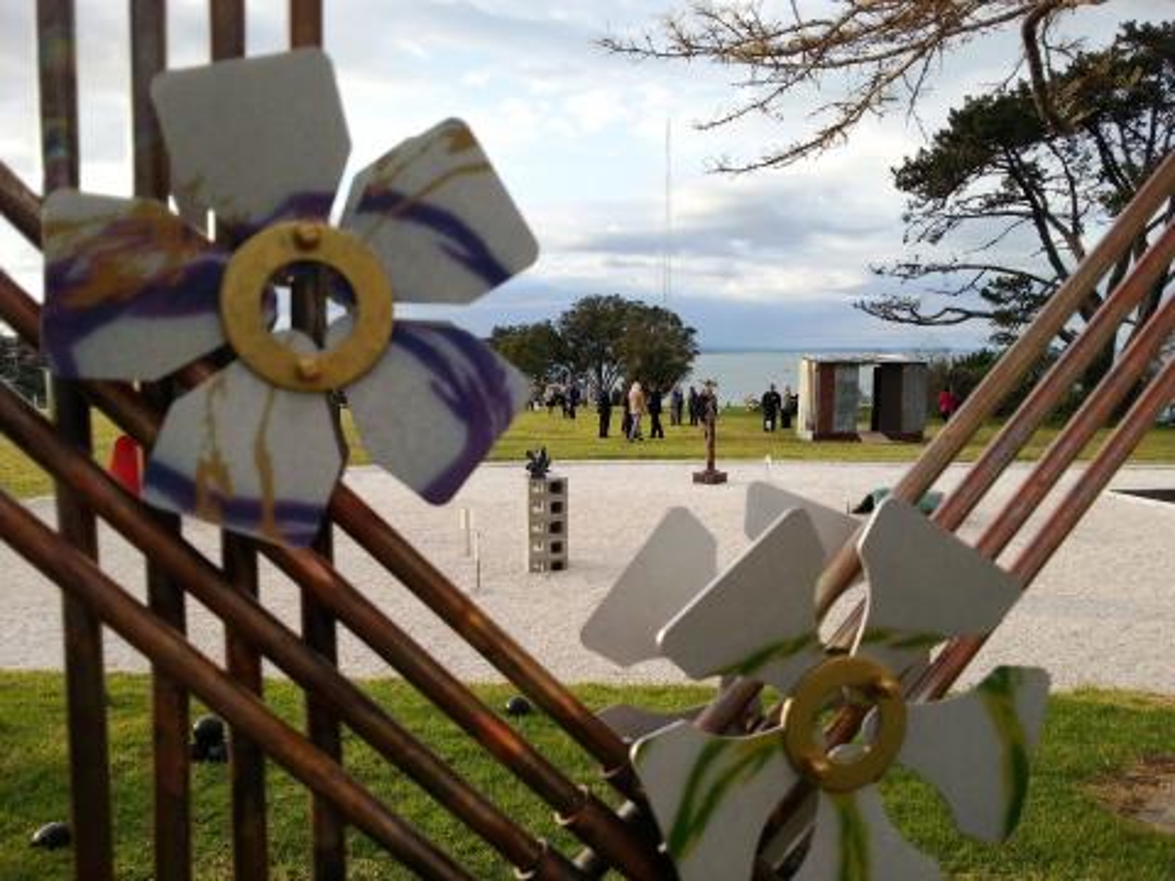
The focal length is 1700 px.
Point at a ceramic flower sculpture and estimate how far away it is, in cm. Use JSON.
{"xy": [263, 245], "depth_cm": 99.7}
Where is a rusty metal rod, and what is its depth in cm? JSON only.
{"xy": [478, 630], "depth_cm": 105.2}
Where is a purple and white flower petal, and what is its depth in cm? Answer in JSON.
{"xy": [248, 456], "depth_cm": 100.4}
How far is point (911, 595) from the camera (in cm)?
106.3
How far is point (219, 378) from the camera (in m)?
1.000
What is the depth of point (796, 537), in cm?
104.7
